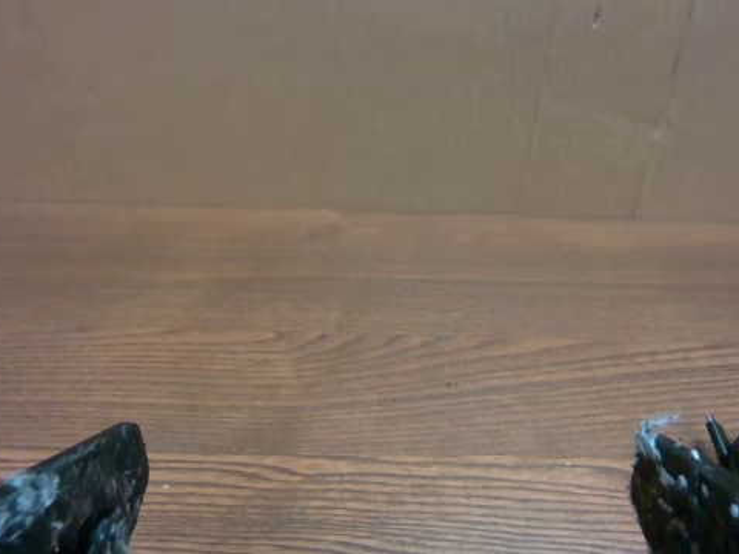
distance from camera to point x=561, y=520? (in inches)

10.3

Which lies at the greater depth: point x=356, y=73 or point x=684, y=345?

point x=356, y=73

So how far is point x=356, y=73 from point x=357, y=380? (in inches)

13.8

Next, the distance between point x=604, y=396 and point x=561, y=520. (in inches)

4.4

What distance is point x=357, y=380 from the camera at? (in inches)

14.1

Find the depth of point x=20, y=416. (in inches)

13.0

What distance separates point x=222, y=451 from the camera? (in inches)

12.0

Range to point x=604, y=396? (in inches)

13.5

